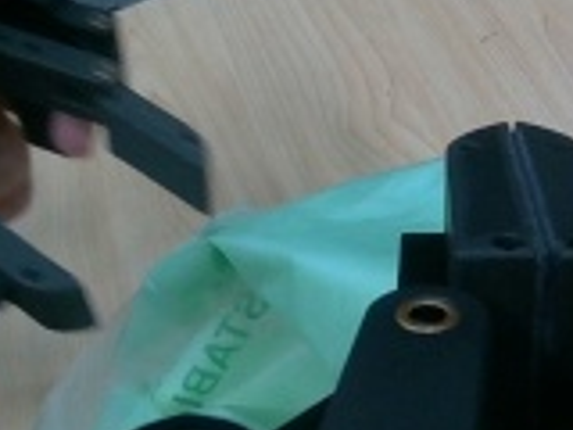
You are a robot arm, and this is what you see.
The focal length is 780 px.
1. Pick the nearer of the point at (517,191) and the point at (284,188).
The point at (517,191).
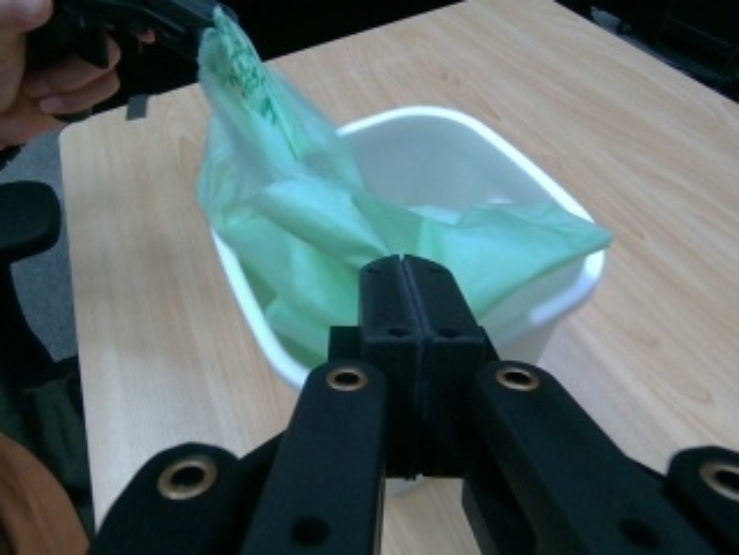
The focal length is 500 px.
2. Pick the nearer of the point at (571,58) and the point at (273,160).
The point at (273,160).
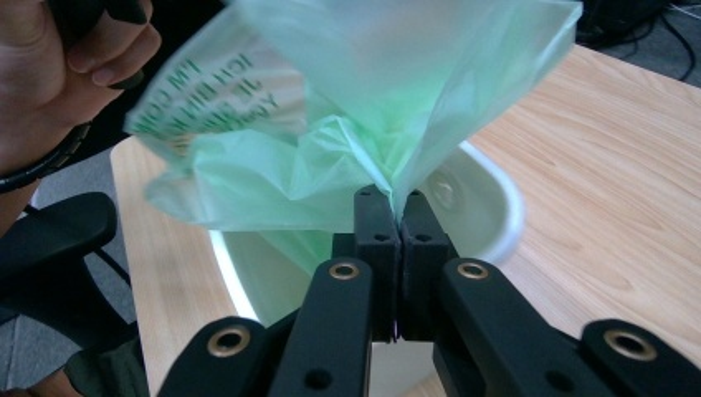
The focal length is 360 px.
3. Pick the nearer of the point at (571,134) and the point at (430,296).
The point at (430,296).
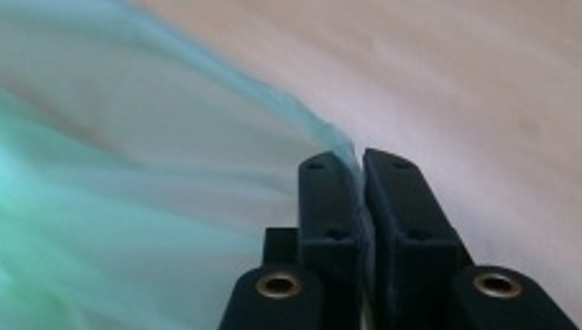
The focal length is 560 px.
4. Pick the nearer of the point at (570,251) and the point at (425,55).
The point at (570,251).
